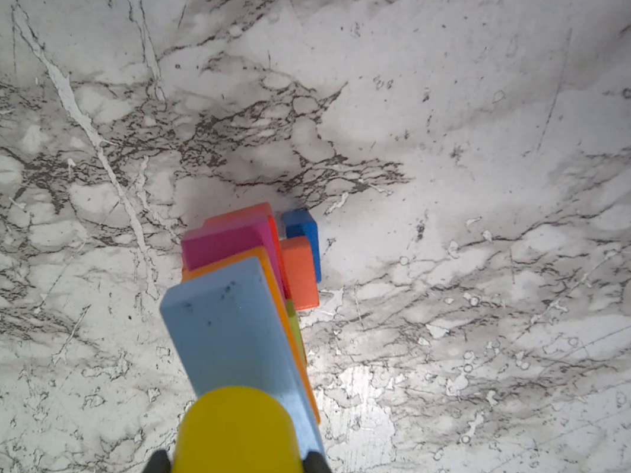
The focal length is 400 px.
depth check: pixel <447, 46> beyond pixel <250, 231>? Yes
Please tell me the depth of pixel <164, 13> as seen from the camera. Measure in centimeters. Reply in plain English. I'd estimate 18.8 centimeters.
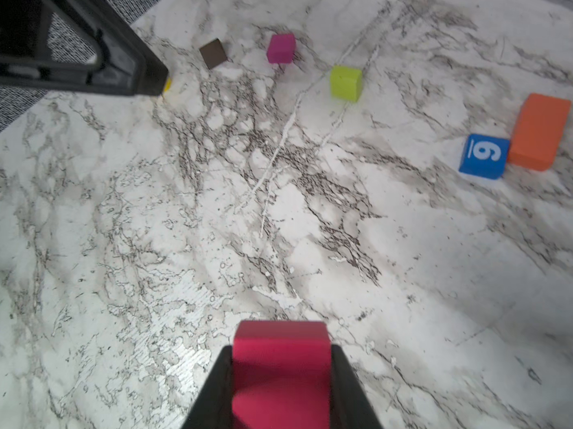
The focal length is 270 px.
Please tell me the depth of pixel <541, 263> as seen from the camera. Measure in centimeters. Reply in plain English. I'd estimate 21.0 centimeters.
